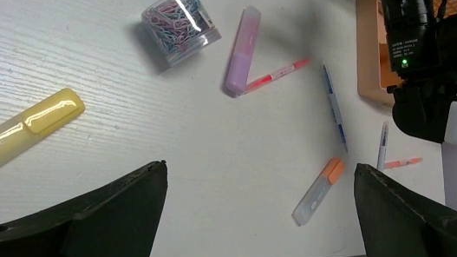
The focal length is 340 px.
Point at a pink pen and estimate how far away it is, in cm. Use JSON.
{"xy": [276, 75], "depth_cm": 44.7}
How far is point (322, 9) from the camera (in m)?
0.543
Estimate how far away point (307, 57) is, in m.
0.500
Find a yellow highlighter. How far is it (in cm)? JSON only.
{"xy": [28, 128], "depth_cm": 24.8}
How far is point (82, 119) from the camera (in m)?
0.288
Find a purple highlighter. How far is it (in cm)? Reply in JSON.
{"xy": [241, 57], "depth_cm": 39.5}
